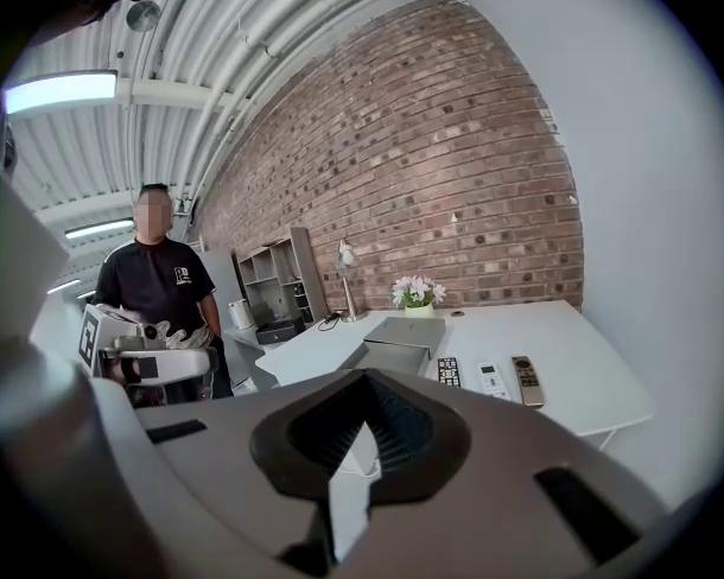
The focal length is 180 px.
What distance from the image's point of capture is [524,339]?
1.377 feet

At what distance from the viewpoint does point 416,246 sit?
79.4 cm

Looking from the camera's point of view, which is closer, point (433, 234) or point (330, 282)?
point (433, 234)

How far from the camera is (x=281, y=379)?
54.9cm

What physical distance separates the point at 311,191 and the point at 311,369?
3.270ft

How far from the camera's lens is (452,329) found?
0.615 meters

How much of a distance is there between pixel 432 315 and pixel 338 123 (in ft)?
3.656

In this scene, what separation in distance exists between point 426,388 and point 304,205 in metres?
1.226

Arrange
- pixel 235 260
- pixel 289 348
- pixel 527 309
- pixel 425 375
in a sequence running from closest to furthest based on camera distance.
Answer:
1. pixel 425 375
2. pixel 527 309
3. pixel 289 348
4. pixel 235 260

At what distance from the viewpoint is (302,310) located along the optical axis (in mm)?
1122

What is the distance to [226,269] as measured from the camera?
1695mm

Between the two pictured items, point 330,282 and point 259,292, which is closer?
point 330,282

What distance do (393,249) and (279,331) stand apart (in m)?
0.733

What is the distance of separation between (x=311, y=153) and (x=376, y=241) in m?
0.713

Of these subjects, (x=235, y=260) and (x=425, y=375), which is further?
(x=235, y=260)

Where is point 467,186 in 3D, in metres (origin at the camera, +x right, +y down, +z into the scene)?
(0.426, -0.414, 0.601)

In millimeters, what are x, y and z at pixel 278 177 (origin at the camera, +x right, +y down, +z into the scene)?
(-627, -831, 1128)

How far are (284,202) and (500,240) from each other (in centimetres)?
133.0

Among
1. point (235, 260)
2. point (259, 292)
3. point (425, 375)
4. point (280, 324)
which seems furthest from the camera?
point (235, 260)

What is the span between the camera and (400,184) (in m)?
0.737

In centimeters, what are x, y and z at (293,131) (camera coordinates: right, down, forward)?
(-47.4, -108.4, 93.6)

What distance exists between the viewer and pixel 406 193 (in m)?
0.740

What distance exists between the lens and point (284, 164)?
3.485 ft
